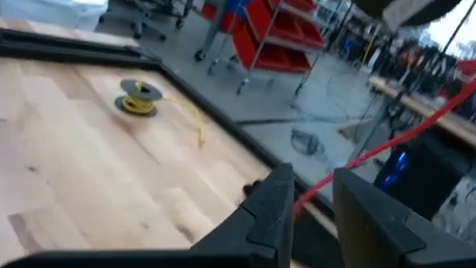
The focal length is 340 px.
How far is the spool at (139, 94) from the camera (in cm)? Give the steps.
True size: about 5.8 cm
Endpoints: (133, 114), (144, 82)
Apparent size = sqrt((144 - 133)^2 + (114 - 82)^2) = 34 px
Depth = focal length * true size / apparent size = 340 * 5.8 / 34 = 58.0 cm
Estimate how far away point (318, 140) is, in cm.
307.9
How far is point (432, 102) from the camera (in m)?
2.621
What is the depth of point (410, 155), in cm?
243.0
